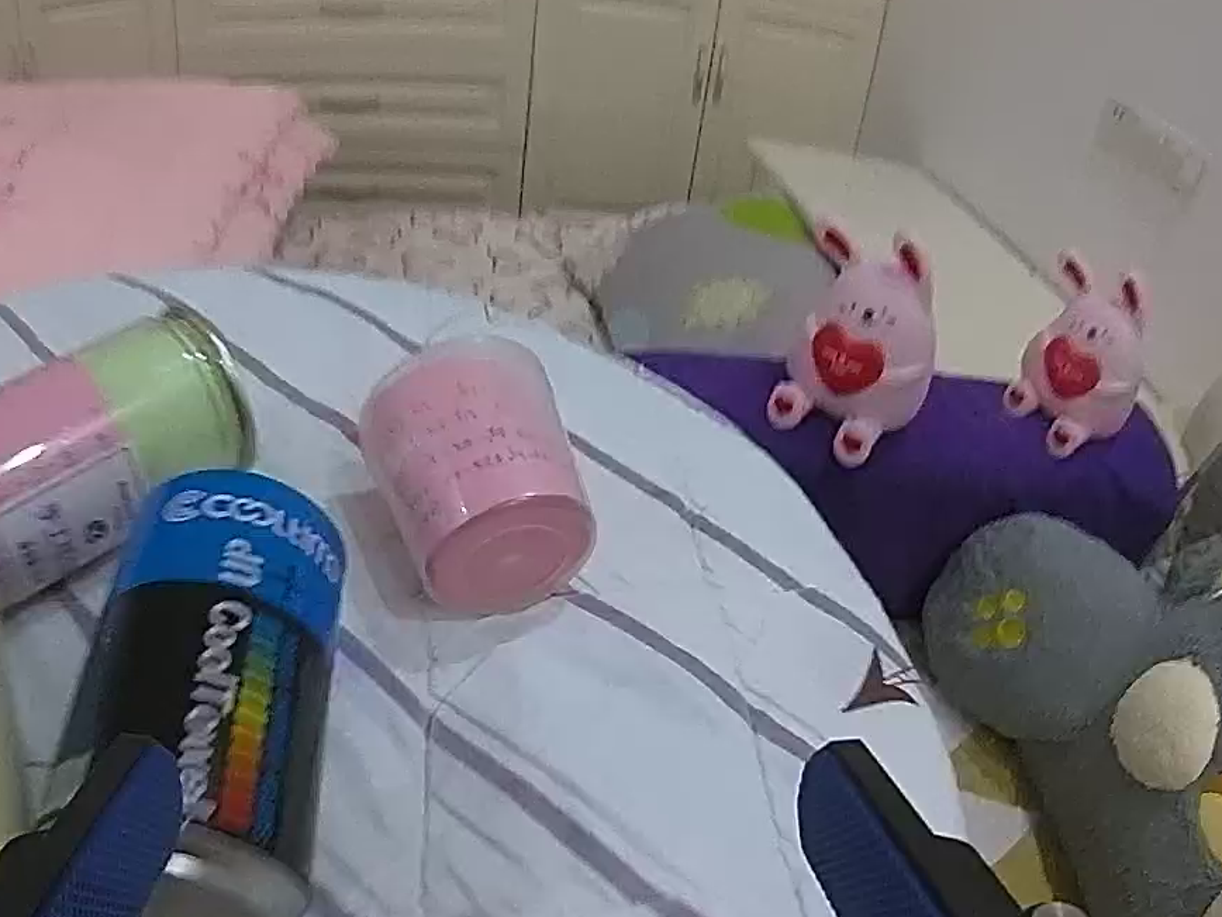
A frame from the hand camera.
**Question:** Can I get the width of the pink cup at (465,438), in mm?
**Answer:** 55 mm

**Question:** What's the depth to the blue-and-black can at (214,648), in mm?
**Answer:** 182 mm

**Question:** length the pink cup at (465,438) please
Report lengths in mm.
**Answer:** 85 mm

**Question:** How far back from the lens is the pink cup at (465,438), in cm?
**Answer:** 24.9 cm

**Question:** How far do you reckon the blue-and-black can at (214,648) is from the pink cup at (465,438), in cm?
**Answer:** 10.0 cm

